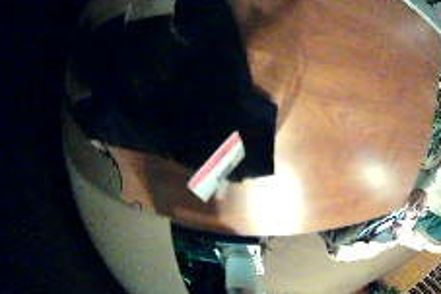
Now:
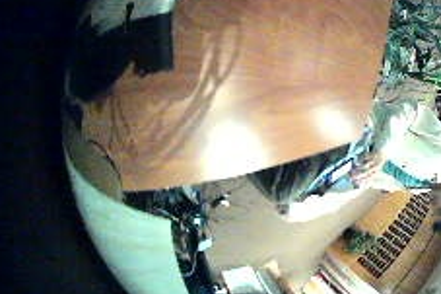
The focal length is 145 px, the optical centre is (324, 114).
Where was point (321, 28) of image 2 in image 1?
[393, 163]
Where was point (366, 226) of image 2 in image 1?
[393, 282]
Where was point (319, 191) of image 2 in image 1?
[365, 239]
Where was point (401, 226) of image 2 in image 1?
[429, 284]
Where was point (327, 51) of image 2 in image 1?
[393, 171]
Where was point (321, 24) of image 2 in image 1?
[393, 161]
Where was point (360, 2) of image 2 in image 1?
[412, 141]
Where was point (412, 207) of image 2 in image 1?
out of view
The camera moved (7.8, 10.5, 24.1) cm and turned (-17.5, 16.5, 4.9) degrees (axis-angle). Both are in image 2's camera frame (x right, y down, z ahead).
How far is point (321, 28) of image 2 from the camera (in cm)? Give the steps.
Same point in image 1: (393, 163)
Lens distortion: too large to triangulate
Depth by eye ≈ 16.4 cm
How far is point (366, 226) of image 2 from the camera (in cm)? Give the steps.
Same point in image 1: (393, 282)
Lens distortion: too large to triangulate
Depth by eye ≈ 366.8 cm
